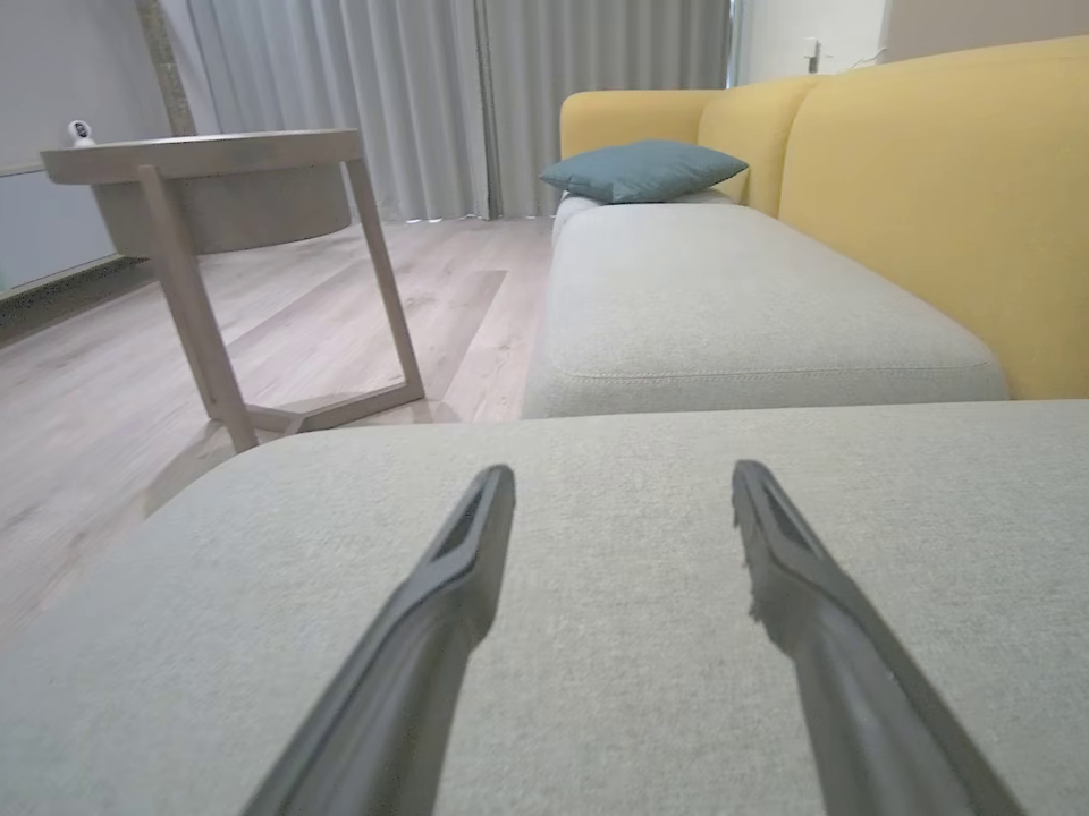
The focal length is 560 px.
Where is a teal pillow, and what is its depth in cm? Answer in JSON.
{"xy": [648, 171], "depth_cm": 157.3}
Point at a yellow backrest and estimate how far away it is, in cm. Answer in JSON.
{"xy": [1087, 183], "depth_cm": 55.9}
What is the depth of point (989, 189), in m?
0.706
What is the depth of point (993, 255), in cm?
69.9
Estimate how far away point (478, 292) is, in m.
2.057
